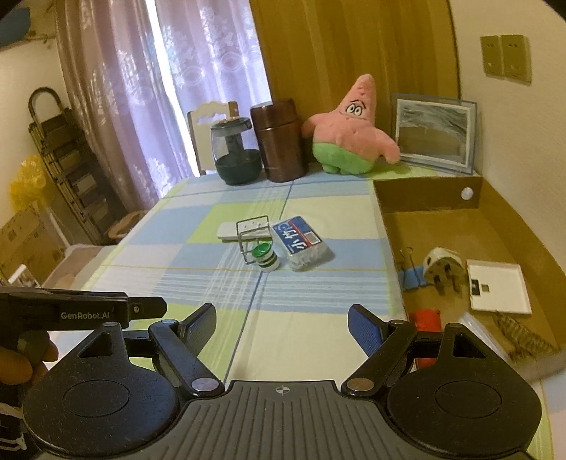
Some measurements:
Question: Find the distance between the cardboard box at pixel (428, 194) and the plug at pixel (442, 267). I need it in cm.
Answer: About 18.2 cm

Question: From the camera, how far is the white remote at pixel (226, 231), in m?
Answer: About 0.466 m

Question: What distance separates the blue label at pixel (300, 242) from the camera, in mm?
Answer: About 367 mm

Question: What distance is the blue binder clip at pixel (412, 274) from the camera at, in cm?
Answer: About 28.9 cm

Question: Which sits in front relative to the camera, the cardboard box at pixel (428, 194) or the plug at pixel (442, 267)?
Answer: The plug

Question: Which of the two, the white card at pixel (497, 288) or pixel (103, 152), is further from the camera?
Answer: Pixel (103, 152)

